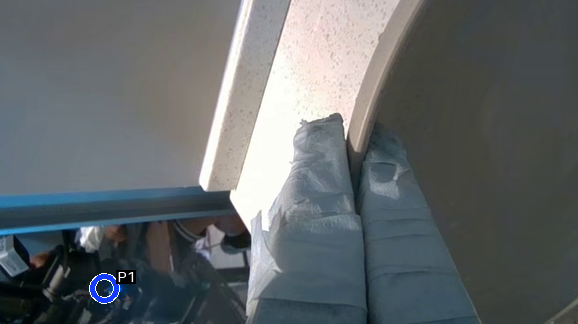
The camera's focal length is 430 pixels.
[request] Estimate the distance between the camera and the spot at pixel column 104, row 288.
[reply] The camera's distance to the spot at pixel column 104, row 288 comes out to 67.4 centimeters.
